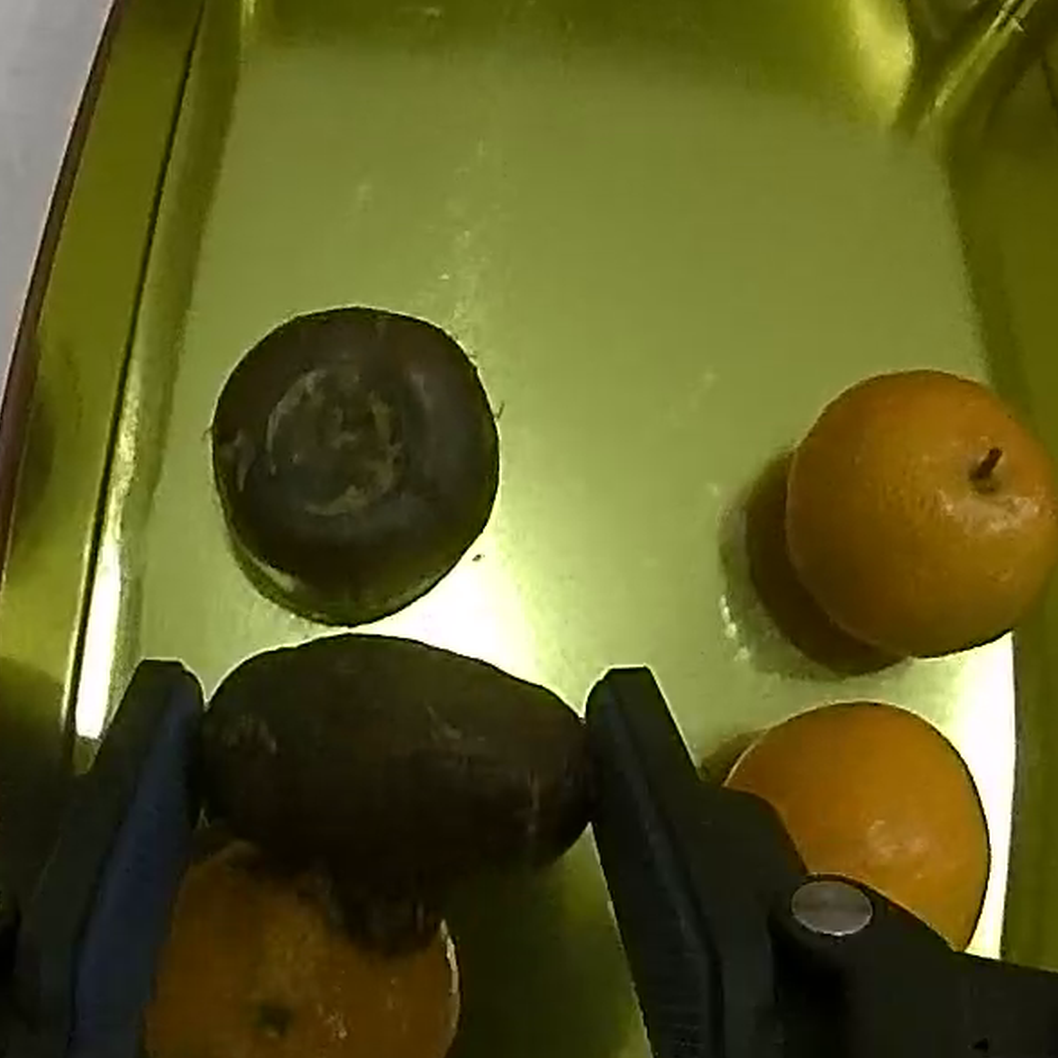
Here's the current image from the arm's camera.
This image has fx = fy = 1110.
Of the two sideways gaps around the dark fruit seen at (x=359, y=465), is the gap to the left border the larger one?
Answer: no
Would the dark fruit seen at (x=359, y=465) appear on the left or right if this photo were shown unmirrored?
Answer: left
